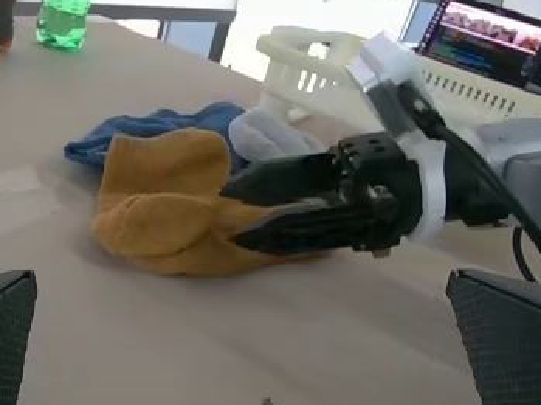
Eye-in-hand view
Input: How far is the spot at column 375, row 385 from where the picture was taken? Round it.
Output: Approx. 12 inches
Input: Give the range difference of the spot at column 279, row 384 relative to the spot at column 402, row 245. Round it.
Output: Approx. -8 inches
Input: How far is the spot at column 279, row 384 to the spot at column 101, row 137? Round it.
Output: Approx. 11 inches
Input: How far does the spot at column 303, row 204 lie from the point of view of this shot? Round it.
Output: Approx. 15 inches
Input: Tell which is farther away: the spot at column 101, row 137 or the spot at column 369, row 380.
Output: The spot at column 101, row 137
